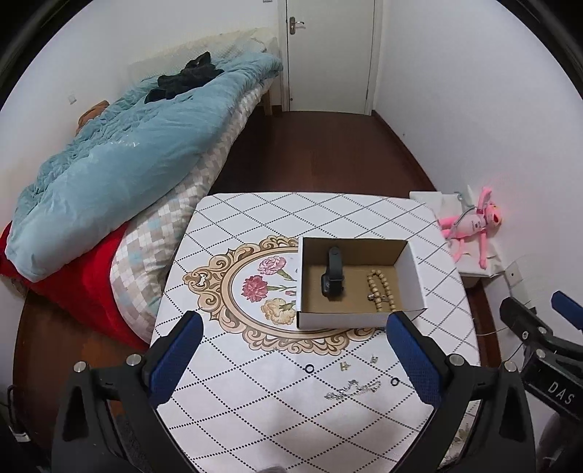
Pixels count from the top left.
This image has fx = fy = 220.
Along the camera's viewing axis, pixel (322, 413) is 23.5 cm out.
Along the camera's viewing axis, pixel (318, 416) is 23.3 cm out.
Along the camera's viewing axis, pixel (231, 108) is 70.8 cm out.
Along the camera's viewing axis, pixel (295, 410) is 23.9 cm out.
